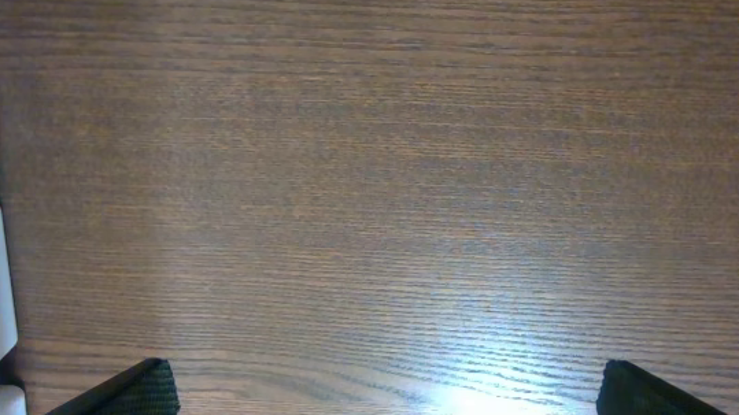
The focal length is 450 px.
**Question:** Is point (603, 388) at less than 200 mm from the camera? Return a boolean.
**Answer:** true

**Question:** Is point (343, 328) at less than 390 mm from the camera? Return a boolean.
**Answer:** true

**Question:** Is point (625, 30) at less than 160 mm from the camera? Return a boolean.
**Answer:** false

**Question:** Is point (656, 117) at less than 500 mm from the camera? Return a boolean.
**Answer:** true

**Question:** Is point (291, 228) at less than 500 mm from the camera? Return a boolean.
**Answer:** true

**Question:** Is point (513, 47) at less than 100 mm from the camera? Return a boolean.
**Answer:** false

